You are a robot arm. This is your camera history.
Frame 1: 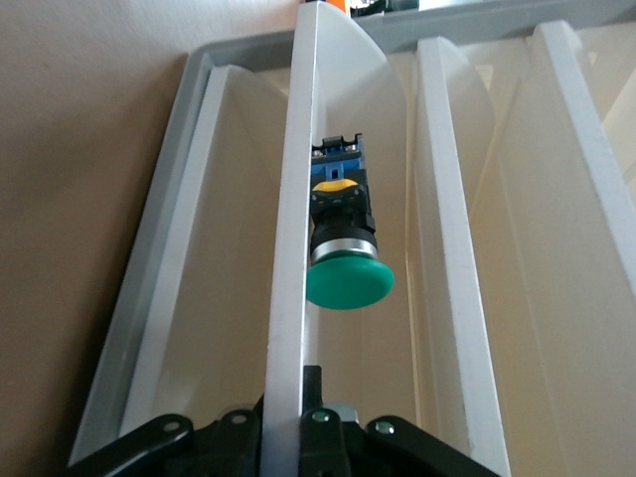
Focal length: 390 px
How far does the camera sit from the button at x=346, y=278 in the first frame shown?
around 0.152 m

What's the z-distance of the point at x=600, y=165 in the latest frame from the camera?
around 0.169 m

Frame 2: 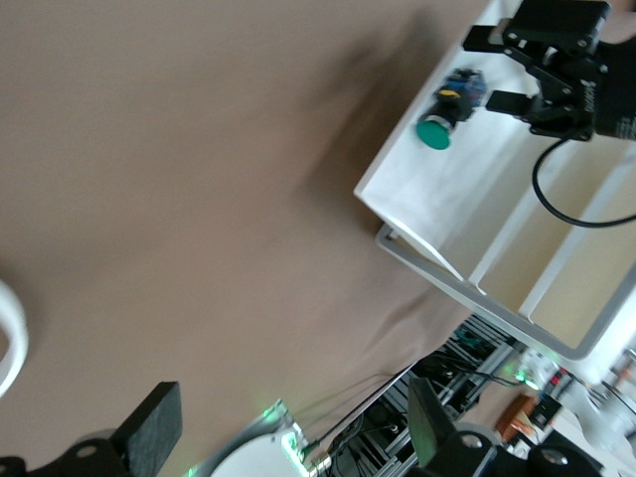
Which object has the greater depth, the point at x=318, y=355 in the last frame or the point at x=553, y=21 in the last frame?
the point at x=318, y=355 in the last frame

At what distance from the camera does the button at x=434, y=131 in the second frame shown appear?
around 0.383 m

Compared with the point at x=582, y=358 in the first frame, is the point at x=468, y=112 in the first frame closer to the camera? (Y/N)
N

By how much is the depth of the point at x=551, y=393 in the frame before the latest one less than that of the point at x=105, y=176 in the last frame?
0.094 m

